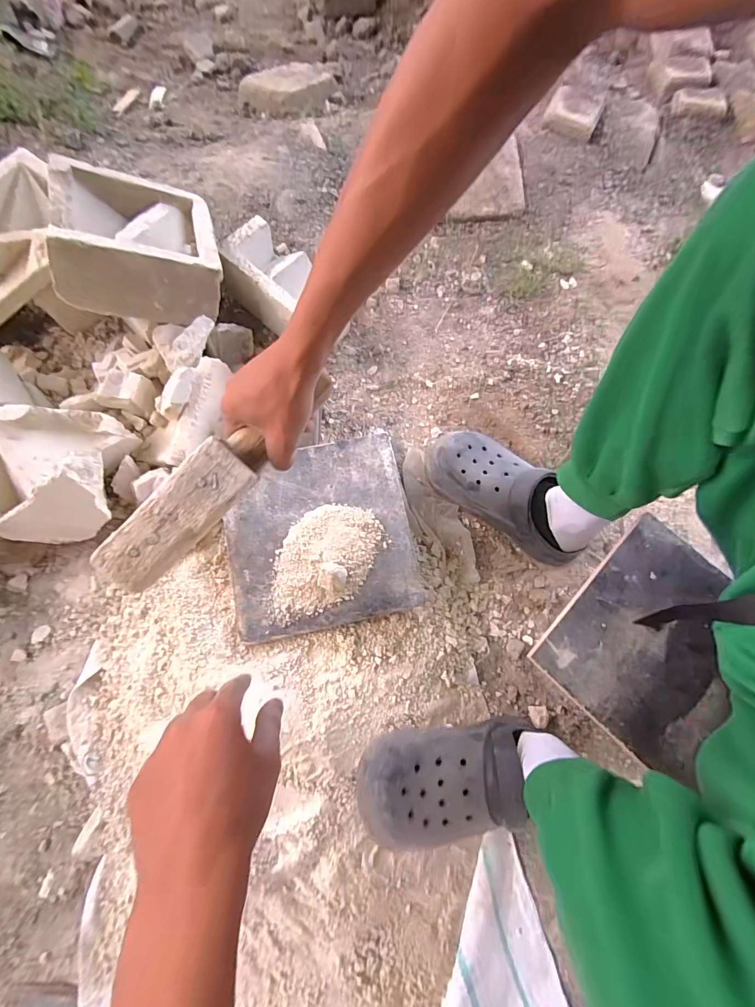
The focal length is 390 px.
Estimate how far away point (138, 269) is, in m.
0.530
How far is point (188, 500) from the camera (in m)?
0.315
